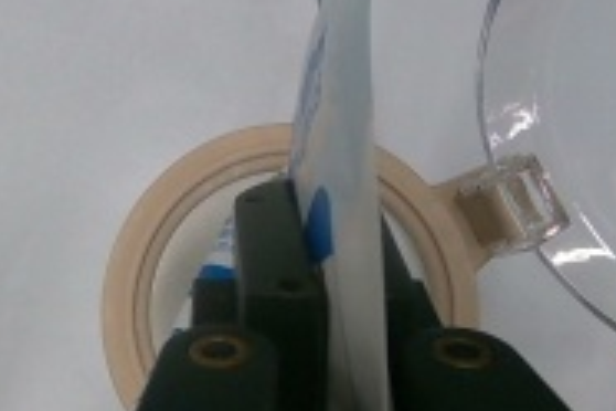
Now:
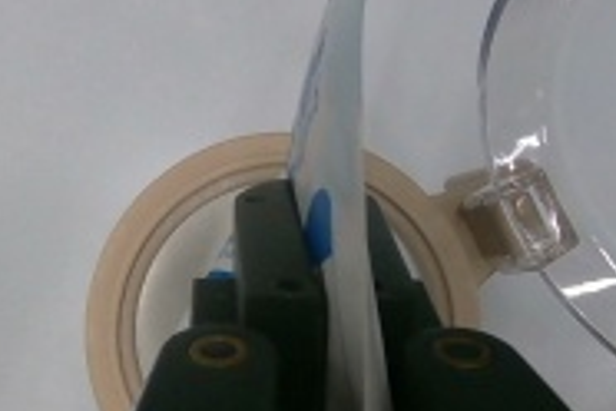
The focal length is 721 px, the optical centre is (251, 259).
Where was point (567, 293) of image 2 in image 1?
[557, 262]
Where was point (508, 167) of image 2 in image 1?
[503, 152]
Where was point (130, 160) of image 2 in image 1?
[130, 165]
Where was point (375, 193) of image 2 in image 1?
[378, 182]
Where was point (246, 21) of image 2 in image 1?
[242, 31]
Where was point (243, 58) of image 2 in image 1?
[239, 66]
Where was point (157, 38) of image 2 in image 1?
[155, 47]
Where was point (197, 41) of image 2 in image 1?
[194, 50]
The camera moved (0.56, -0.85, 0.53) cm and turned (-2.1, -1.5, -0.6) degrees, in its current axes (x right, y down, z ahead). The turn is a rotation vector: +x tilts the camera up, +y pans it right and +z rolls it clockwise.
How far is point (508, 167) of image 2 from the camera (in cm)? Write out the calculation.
Match in image 1: (503, 152)
Lens distortion: small
Without the rotation = (503, 152) rotated by (2.1, 1.5, 0.6) degrees = (527, 126)
Parallax in y = 126 − 167 = -41 px
Pixels from centre = 126 − 259 = -133 px
Depth = (focal length × move down − pixels from centre × move ahead) ÷ parallax = (721 × (-0.85) − (-133) × 0.53) ÷ (-41) = (-612.85 − (-70.49)) ÷ (-41) = -542.36 ÷ (-41) = 13.2 cm
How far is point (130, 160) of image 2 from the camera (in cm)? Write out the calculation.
Match in image 1: (130, 165)
Lens distortion: small
Without the rotation = (130, 165) rotated by (2.1, 1.5, 0.6) degrees = (150, 137)
Parallax in y = 137 − 160 = -23 px
Pixels from centre = 137 − 259 = -122 px
Depth = (focal length × move down − pixels from centre × move ahead) ÷ parallax = (721 × (-0.85) − (-122) × 0.53) ÷ (-23) = (-612.85 − (-64.66)) ÷ (-23) = -548.19 ÷ (-23) = 23.8 cm
